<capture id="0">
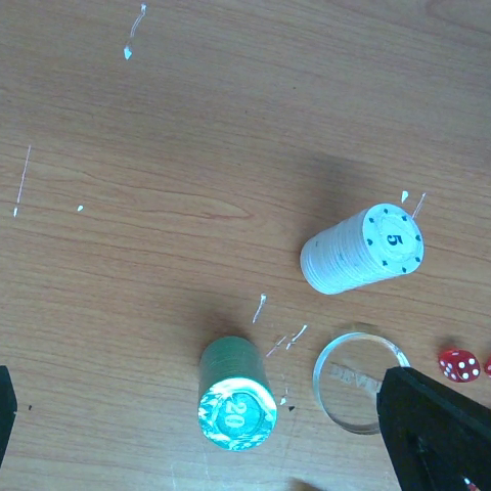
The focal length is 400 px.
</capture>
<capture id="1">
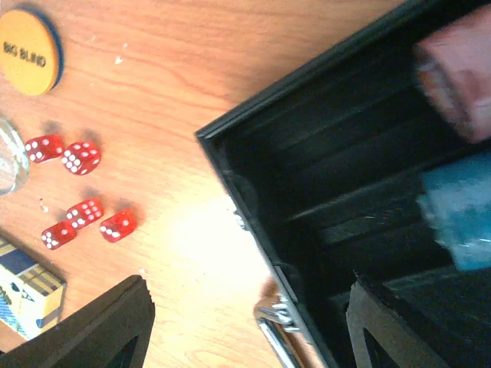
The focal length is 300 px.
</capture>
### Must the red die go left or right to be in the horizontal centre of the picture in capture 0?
left

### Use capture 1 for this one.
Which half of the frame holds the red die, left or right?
left

